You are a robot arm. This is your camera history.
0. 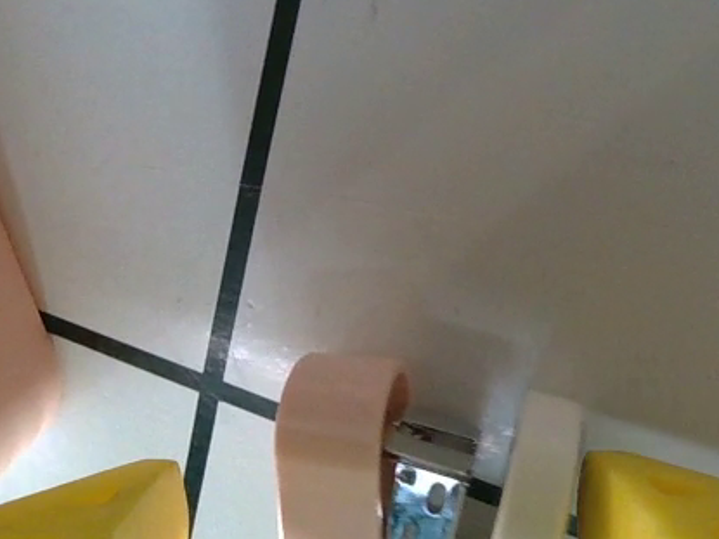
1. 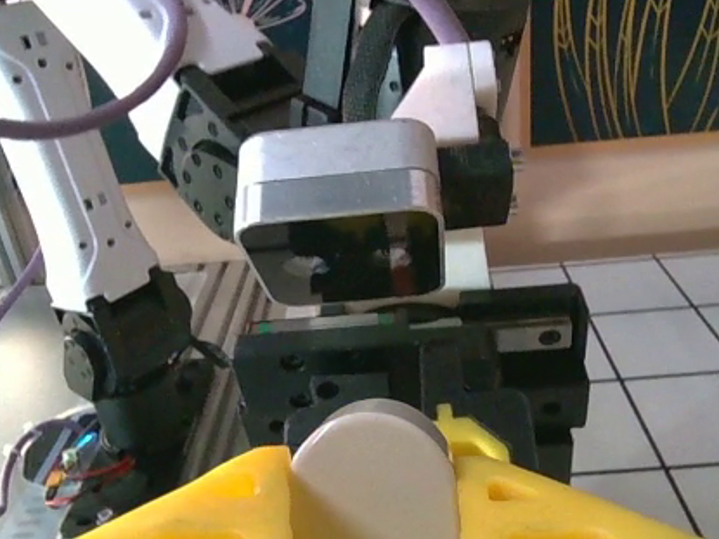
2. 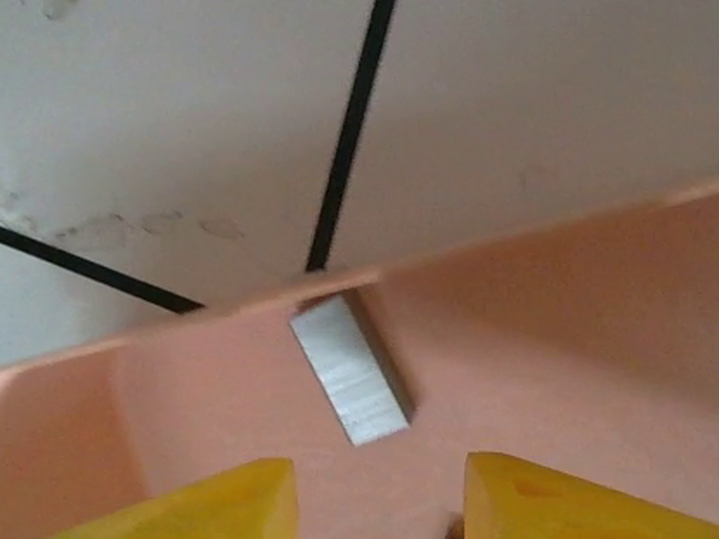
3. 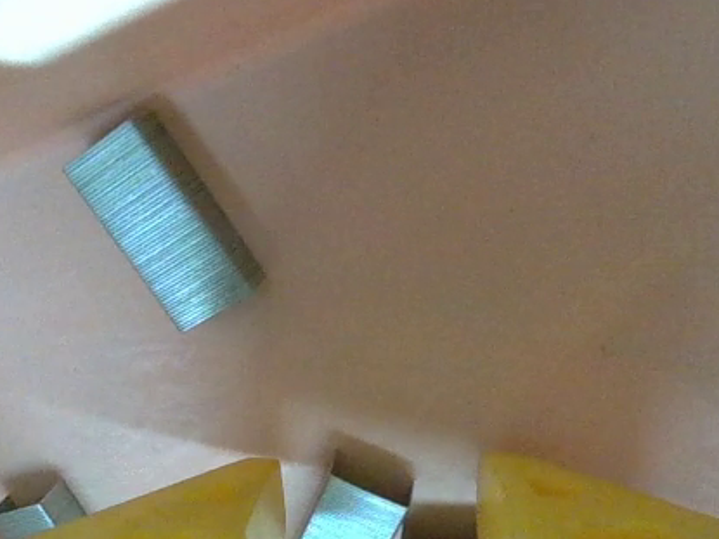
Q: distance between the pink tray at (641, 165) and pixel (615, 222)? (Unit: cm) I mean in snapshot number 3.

Around 0.7 cm.

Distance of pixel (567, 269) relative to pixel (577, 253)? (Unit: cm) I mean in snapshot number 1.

Around 10.1 cm.

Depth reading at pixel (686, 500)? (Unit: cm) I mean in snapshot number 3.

Around 9.5 cm.

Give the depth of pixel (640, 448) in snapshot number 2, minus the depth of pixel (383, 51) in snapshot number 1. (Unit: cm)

-9.0 cm.

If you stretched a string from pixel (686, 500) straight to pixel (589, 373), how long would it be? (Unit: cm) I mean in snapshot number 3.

Around 2.4 cm.

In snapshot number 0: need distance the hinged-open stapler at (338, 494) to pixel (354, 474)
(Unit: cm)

Around 0.4 cm.

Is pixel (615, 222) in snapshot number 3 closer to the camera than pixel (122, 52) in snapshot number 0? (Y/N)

Y.

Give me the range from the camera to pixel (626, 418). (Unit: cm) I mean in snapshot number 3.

Around 9.2 cm.

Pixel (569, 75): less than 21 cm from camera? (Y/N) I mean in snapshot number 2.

Y.

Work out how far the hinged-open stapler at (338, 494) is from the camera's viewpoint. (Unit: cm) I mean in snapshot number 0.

Around 9.6 cm.

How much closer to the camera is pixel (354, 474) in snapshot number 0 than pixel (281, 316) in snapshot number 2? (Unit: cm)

3.5 cm.

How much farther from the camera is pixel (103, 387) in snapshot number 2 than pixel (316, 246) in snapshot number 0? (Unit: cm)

2.9 cm.

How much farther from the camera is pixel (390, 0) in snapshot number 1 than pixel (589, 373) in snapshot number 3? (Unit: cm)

11.1 cm.

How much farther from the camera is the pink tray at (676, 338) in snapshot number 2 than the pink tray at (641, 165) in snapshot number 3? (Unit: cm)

3.2 cm.

